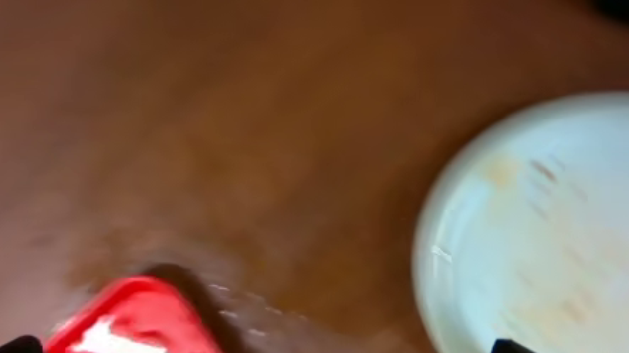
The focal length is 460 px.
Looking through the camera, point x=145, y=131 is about 36cm away.
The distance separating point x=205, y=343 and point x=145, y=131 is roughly 17cm.
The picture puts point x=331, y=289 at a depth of 31cm.
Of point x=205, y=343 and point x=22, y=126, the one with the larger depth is point x=22, y=126.
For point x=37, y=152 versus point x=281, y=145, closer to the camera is point x=281, y=145.
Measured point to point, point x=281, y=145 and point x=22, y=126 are 25cm apart.
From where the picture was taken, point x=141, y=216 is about 35cm away.
